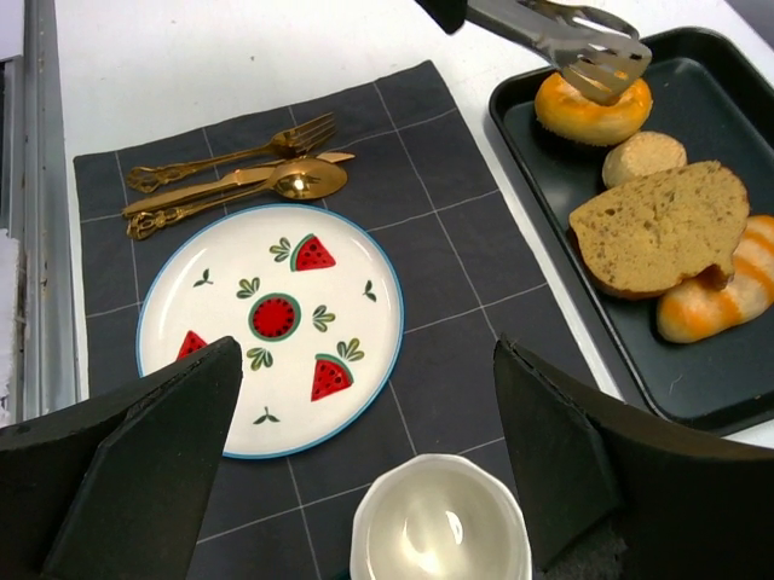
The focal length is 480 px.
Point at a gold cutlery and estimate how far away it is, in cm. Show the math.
Location: (292, 144)
Edge pixels: (130, 186), (335, 128)
Span in pixels = √((335 − 130)² + (186 − 128)²) = 213 px
True span ≈ 20.0 cm
Depth = focal length × true span ÷ span in pixels = 480 × 20.0 ÷ 213 = 45.1 cm
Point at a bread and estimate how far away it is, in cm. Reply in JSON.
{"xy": [668, 226], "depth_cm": 34.1}
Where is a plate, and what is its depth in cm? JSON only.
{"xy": [292, 280], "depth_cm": 38.8}
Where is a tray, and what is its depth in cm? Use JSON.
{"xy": [714, 383], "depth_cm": 34.0}
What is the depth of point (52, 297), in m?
0.41
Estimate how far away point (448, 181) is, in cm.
42.3
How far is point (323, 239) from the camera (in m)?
0.40
